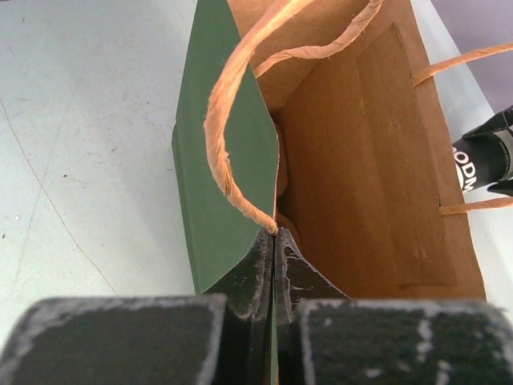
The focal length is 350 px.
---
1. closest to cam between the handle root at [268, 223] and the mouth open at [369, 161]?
handle root
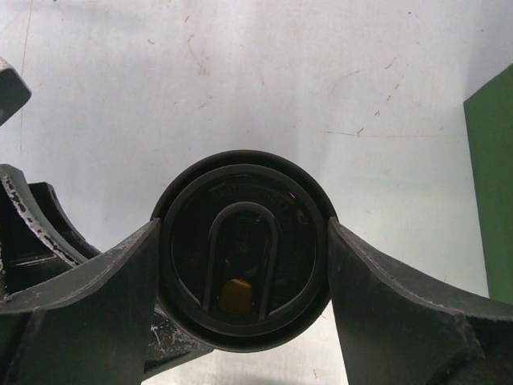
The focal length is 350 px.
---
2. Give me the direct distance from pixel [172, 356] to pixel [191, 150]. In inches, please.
6.6
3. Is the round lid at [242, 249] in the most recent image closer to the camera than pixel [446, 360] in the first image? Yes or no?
no
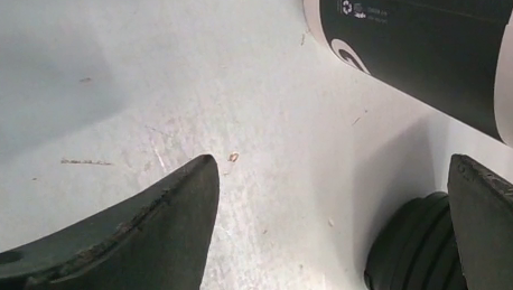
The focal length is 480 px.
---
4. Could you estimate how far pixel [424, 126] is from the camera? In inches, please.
11.3
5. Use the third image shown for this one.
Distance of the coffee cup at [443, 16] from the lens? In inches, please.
5.2
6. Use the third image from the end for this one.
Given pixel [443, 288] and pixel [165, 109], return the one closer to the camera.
pixel [443, 288]
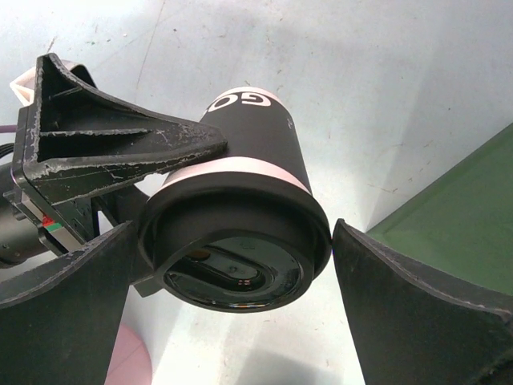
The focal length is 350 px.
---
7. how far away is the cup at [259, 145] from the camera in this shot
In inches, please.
6.4
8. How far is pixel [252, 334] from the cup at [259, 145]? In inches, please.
9.6
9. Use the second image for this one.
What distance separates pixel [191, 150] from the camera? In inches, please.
11.1
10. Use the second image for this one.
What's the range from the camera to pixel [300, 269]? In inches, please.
5.7
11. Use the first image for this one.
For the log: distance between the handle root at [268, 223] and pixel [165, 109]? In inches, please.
12.9
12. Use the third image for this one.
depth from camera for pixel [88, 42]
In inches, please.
5.9
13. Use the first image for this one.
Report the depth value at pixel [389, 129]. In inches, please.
8.7
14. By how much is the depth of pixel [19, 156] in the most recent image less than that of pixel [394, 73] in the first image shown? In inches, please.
3.2
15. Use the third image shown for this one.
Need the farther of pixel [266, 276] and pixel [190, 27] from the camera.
pixel [266, 276]
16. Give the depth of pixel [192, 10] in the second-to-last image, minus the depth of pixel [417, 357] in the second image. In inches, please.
3.7
